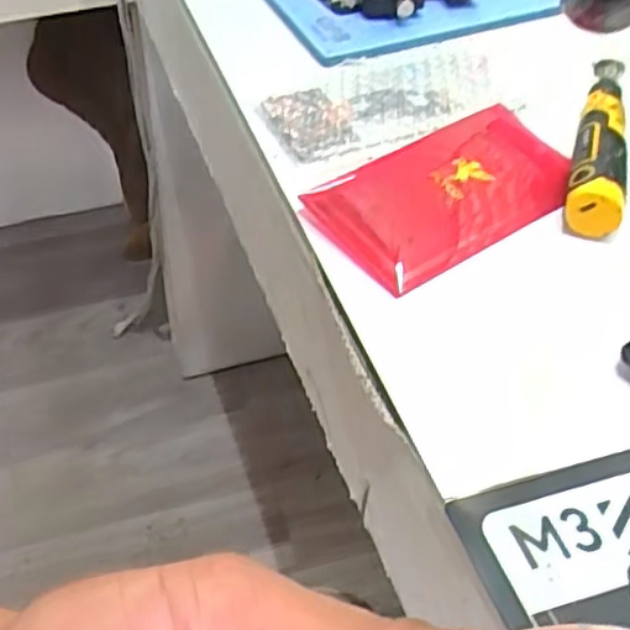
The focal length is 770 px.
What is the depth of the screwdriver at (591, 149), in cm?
45.4
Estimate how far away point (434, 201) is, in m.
0.43
